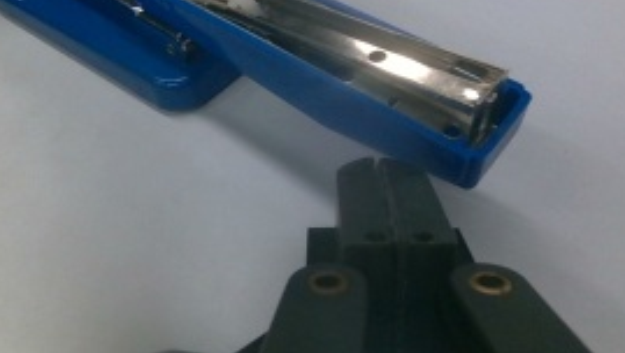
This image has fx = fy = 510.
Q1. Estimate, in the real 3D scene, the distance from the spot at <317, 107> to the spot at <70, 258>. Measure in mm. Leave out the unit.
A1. 70

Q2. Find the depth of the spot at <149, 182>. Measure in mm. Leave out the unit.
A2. 137

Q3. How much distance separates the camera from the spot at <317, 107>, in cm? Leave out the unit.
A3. 12.0

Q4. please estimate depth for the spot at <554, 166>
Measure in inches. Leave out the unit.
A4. 5.3

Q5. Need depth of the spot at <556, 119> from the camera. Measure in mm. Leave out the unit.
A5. 145

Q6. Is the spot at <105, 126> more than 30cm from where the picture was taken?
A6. No

